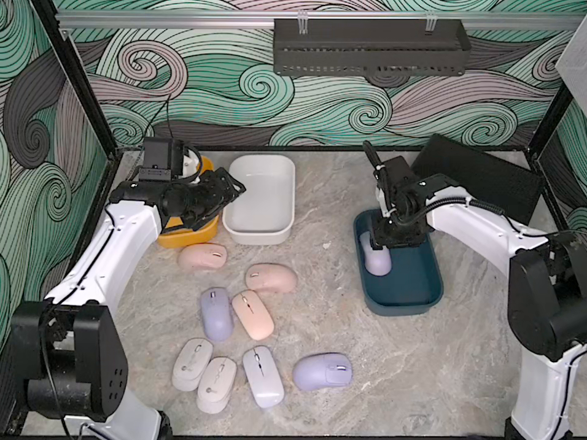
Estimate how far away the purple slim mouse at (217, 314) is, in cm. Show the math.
Physical size ≈ 10.5 cm
Opposite edges: (217, 288), (217, 341)
Size in pixels = 341 - 288 = 53 px
Focal length ≈ 450 px
Distance = focal length · physical size / size in pixels = 450 · 10.5 / 53 = 89.2 cm
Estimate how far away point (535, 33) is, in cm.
101.9
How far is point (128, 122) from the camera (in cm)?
121.7
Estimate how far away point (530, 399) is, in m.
0.609
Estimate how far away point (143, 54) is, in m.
1.064
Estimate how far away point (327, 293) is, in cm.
96.2
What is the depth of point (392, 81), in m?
1.134
